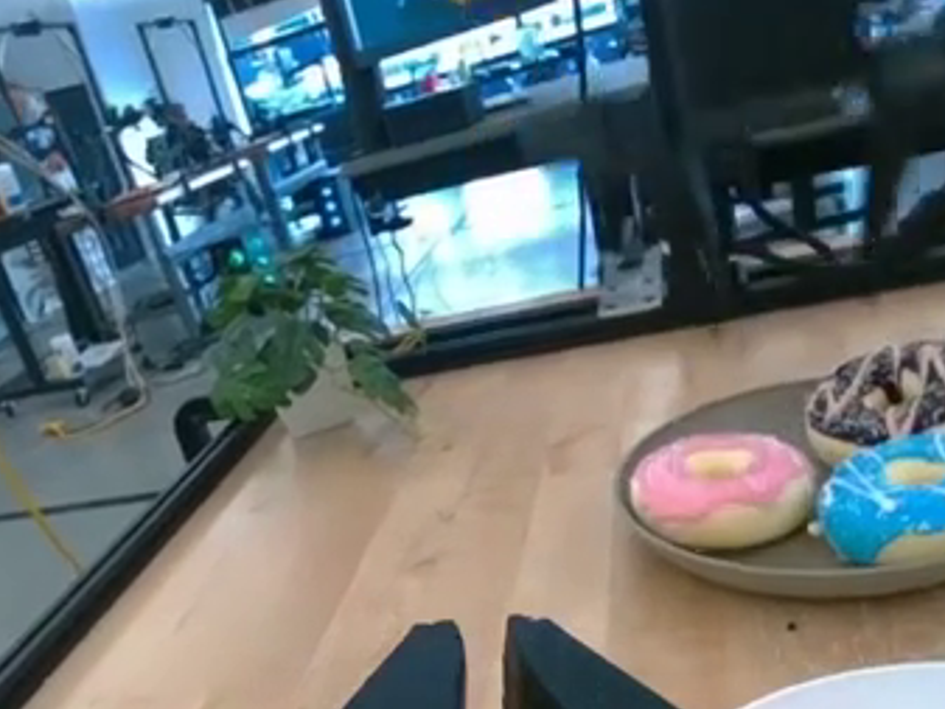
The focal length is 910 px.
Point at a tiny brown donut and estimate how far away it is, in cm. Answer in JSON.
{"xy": [915, 388], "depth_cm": 44.5}
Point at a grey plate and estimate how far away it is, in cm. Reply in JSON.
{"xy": [794, 570], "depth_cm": 39.1}
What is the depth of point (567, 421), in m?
0.618
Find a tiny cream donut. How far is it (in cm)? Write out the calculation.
Position in the image: (722, 486)
Opposite edges: (632, 491), (814, 491)
Span in pixels = 814 - 632 = 182 px
Physical span ≈ 8.1 cm
Distance = focal length × physical span / span in pixels = 910 × 8.1 / 182 = 40.5 cm
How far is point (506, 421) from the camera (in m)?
0.649
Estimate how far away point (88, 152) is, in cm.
418.9
